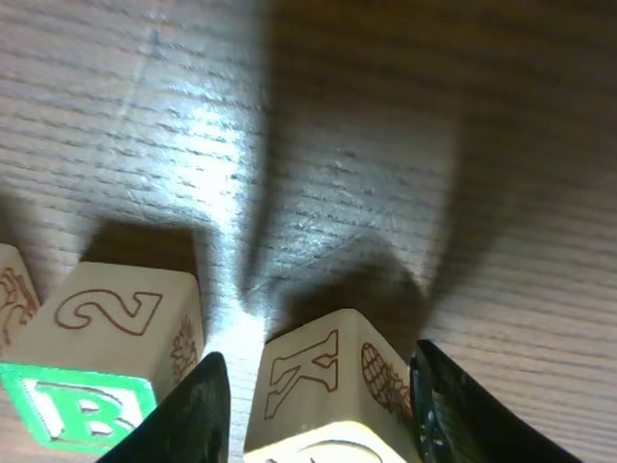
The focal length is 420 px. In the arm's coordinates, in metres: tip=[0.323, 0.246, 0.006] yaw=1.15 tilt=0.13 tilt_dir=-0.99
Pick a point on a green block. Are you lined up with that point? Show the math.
Green block: at (80, 407)
Spot straight below the gripper: (308, 383)
Error right in the picture ≈ -0.045 m
Error up in the picture ≈ 0.005 m (measured parallel to the ground, though from here the point appears below the landing spot)
Picture right, in the arm's axes = (cos(yaw), sin(yaw)) = (cos(1.15), sin(1.15)) = (0.408, 0.913)
Picture up, in the arm's axes = (-sin(yaw), cos(yaw)) = (-0.913, 0.408)
Move = error right * picture right + error up * picture up = -0.045 * (0.408, 0.913) + 0.005 * (-0.913, 0.408) = (-0.023, -0.039) m
Target = tip + move = (0.323, 0.246) + (-0.023, -0.039) = (0.300, 0.207) m
Distance to move = sqrt((-0.023)^2 + (-0.039)^2) = 0.045 m
Lined up (within 0.02 m)? 0.045 >= 0.02, so no
